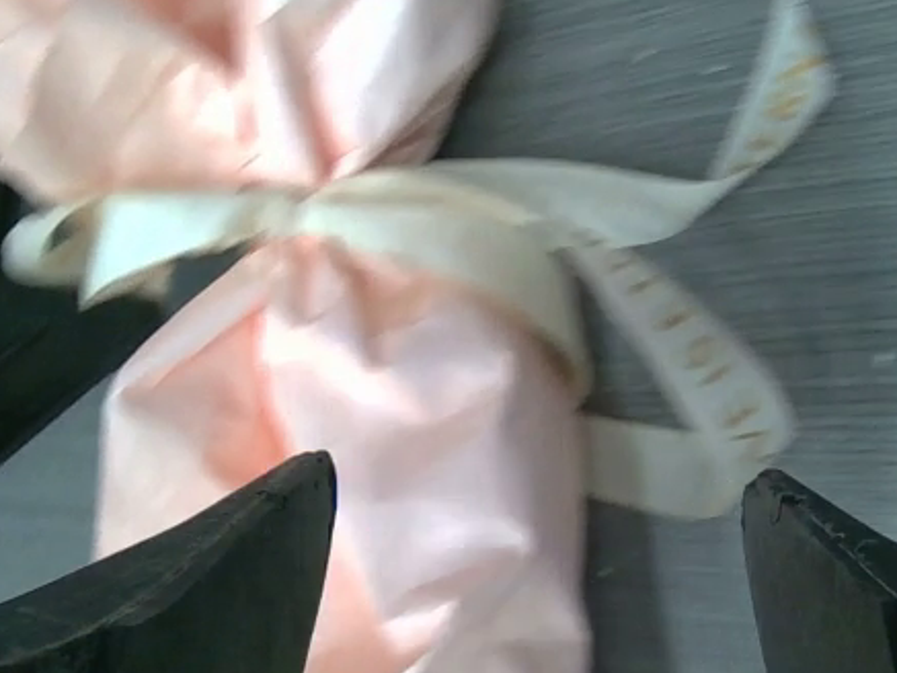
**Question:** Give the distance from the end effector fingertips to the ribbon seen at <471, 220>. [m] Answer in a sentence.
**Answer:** Right now, the ribbon seen at <471, 220> is 0.101 m from the gripper tips.

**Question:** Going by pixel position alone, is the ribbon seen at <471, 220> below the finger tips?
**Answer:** No.

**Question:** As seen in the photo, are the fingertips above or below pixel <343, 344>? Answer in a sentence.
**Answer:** The fingertips appear below pixel <343, 344> in the photo.

